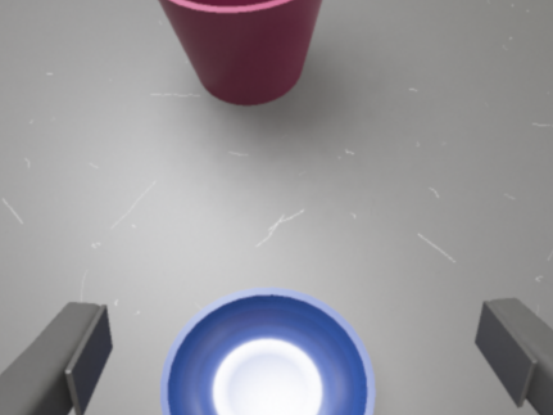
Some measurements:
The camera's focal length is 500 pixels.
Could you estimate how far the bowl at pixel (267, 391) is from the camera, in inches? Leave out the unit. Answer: 7.9
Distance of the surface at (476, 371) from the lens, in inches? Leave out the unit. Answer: 8.0
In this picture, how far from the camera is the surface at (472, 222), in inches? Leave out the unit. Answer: 9.2
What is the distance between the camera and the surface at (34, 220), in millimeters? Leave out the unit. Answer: 238
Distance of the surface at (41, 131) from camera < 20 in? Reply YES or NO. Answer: YES
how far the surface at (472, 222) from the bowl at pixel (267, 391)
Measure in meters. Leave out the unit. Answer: 0.125
